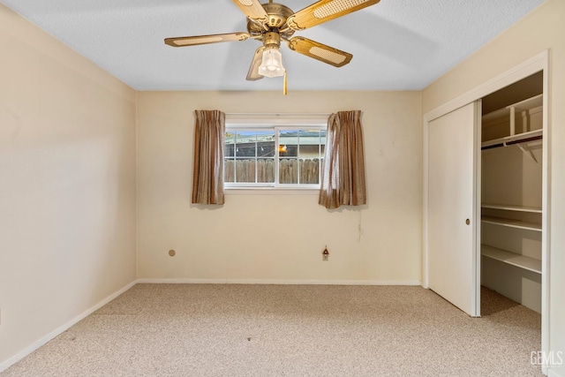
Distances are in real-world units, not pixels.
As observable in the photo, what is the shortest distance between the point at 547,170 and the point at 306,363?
198 centimetres

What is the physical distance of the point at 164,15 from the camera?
183 centimetres

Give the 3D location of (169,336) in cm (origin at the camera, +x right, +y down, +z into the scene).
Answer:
(-89, 116, 210)

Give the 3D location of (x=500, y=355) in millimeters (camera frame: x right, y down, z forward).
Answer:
(1545, 1180, 1891)

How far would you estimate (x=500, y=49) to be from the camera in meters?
2.07

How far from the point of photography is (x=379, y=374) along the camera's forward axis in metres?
1.69

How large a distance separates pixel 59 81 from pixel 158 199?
152 cm

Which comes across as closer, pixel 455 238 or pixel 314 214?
pixel 455 238

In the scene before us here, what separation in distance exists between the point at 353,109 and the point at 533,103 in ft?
5.32

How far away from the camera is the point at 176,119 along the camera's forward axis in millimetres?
3260

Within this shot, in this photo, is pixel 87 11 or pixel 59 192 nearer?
pixel 87 11

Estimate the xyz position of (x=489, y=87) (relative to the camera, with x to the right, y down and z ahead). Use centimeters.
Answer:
(169, -82, 218)

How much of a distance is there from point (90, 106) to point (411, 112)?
342cm

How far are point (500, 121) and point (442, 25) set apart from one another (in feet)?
5.89

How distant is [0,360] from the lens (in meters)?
1.72

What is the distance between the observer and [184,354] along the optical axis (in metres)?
1.88

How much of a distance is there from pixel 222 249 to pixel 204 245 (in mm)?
222

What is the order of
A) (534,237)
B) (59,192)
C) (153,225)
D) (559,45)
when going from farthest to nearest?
(153,225) > (534,237) > (59,192) > (559,45)

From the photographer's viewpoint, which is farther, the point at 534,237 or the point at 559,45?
the point at 534,237

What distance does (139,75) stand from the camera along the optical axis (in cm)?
279

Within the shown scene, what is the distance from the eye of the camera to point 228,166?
341cm

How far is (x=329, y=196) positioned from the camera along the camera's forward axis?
10.3ft

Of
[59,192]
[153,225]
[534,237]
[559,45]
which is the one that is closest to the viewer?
[559,45]
